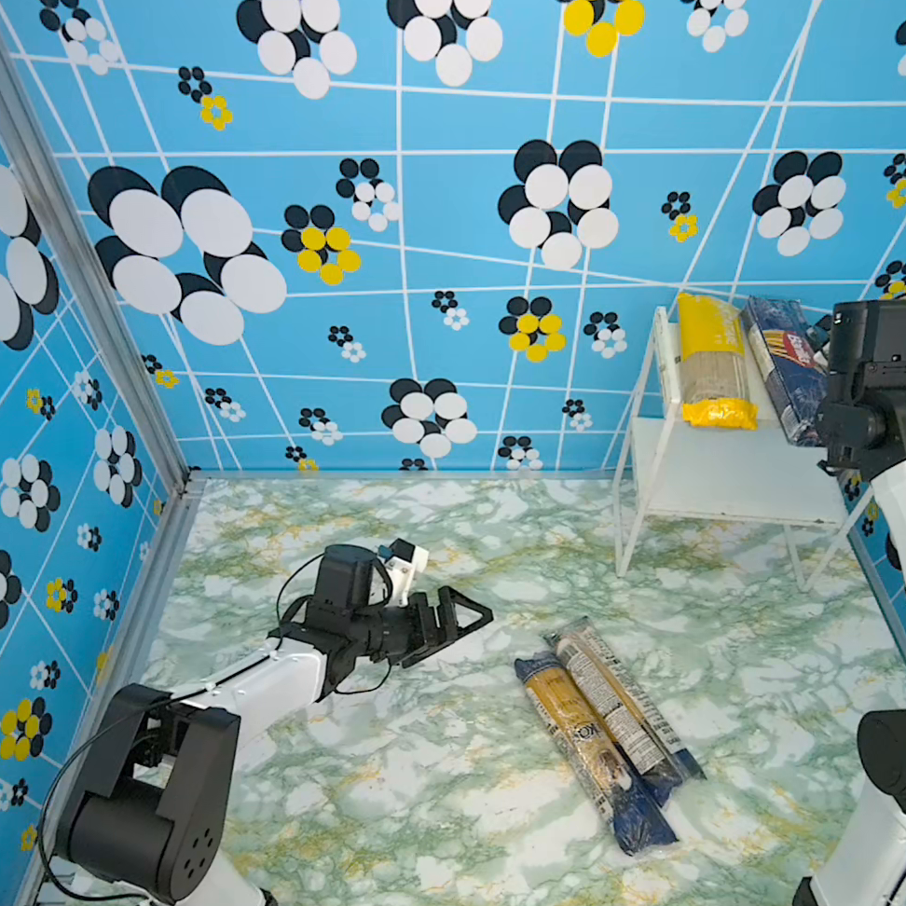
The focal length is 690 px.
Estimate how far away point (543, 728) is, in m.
0.919
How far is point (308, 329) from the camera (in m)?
1.051
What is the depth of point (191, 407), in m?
1.153
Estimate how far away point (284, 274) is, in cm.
98.1
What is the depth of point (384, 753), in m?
0.911
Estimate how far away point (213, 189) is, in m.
0.886
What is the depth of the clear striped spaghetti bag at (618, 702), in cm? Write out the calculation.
Physical size ≈ 25.1 cm
Edge pixels: (557, 627), (679, 777)
Apparent size = √((679 − 557)² + (777 − 627)²) = 193 px
Distance from the camera = focal length × physical size ÷ apparent size = 690 × 25.1 ÷ 193 = 89.7 cm
